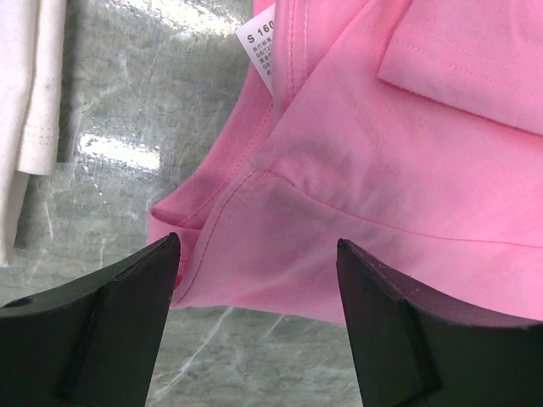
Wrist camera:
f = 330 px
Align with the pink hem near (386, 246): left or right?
right
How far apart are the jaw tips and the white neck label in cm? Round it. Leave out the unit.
8
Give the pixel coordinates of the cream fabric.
(34, 85)
